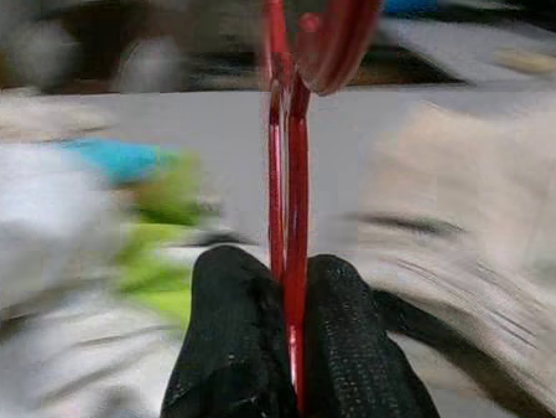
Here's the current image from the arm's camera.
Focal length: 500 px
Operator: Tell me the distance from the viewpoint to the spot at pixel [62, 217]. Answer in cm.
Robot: 23.5
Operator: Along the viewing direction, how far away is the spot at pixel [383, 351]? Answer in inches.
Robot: 2.6
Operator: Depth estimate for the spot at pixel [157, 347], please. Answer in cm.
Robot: 25.1
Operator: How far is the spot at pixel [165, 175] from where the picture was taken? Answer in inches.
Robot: 12.0
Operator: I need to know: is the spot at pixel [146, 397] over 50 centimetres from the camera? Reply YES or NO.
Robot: NO
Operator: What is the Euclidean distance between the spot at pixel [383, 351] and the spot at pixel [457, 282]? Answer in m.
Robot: 0.205
